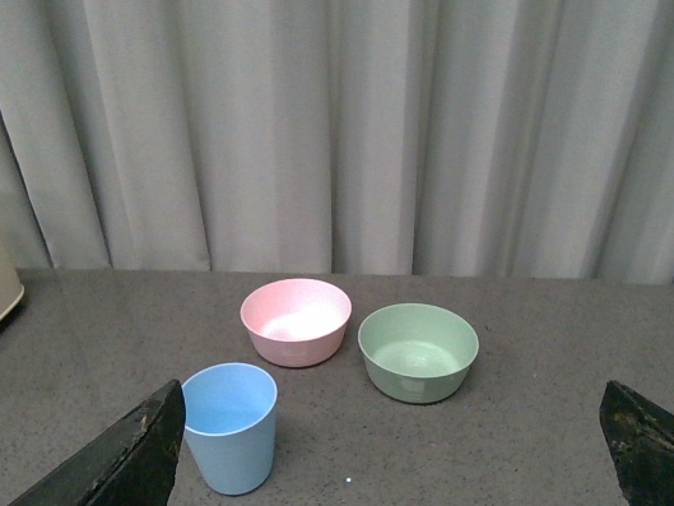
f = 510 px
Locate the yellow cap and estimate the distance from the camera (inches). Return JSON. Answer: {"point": null, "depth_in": null}
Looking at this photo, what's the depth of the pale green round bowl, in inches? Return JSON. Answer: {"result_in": 21.5}
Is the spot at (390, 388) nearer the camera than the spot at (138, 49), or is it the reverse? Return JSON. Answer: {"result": "spot at (390, 388)"}
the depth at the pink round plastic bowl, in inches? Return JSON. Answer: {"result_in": 23.6}
